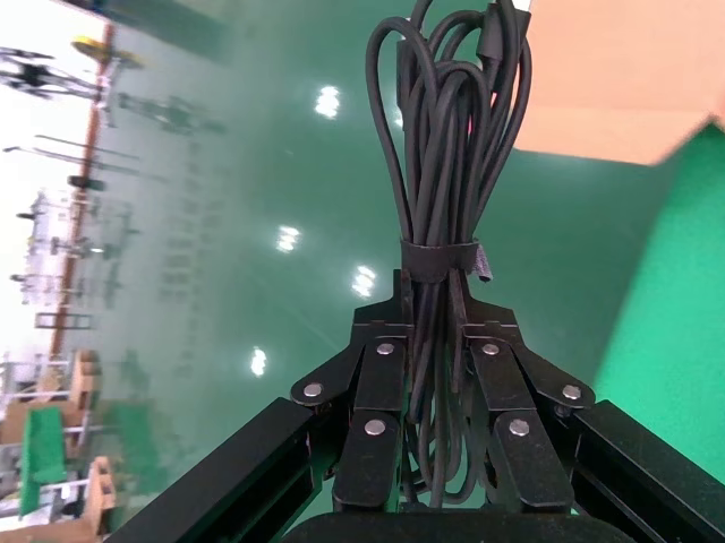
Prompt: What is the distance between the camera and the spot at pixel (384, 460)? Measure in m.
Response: 0.086 m.

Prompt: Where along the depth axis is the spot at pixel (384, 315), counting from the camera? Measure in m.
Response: 0.144 m.

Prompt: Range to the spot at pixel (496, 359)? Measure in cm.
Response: 11.6 cm.

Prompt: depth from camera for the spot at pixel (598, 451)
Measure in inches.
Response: 3.6 in.

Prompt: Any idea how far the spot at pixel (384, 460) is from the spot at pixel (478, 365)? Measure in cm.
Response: 3.8 cm.

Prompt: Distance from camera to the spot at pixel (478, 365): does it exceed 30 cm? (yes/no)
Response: No.

